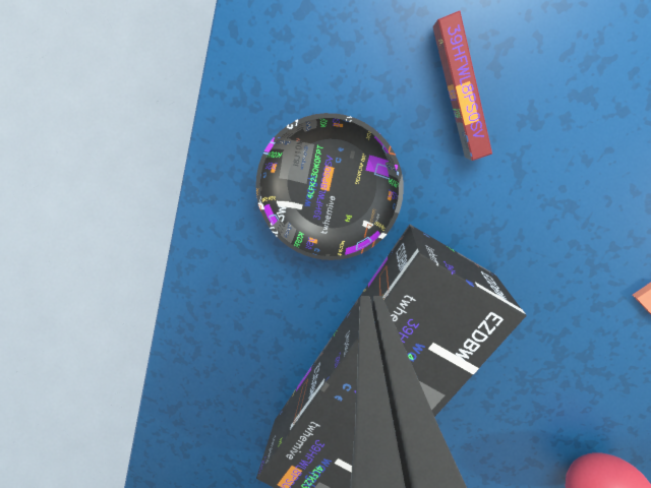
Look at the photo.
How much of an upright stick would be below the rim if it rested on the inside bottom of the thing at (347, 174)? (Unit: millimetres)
about 20mm

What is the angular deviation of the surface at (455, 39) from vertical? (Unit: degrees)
about 90°

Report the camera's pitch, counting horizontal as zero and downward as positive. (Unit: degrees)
about 70°

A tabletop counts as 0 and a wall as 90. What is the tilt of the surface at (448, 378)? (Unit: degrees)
about 0°

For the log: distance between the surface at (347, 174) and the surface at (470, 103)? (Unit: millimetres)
about 84mm

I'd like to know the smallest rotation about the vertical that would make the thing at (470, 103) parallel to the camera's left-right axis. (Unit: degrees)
about 70°

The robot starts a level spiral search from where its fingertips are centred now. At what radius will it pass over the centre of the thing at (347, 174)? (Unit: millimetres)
about 29mm

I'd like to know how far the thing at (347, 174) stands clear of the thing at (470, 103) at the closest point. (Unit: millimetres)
about 41mm

